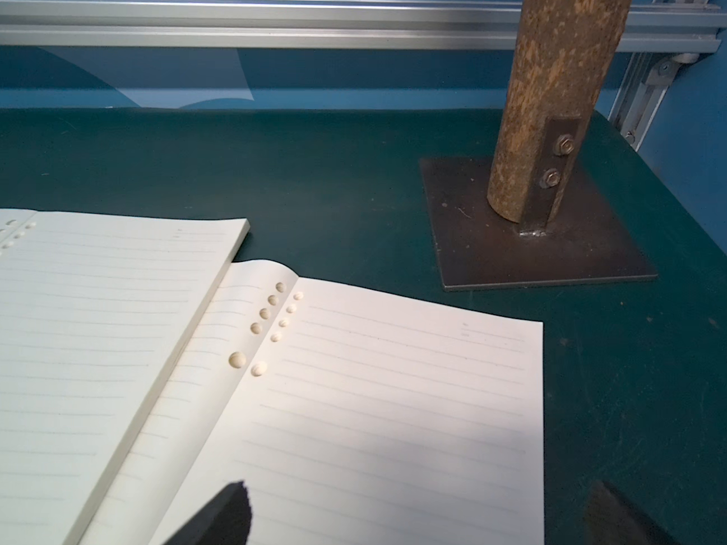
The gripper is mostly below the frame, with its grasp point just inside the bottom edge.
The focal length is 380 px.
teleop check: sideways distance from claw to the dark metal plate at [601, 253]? For the dark metal plate at [601, 253]: 0.138 m right.
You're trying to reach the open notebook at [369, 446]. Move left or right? left
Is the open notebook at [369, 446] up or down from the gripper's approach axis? For pointing at the open notebook at [369, 446], the required vertical shift in the gripper's own frame is down.
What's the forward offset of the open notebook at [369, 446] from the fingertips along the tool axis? 0.069 m more.
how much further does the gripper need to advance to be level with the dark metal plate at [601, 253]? That'd be 0.200 m.
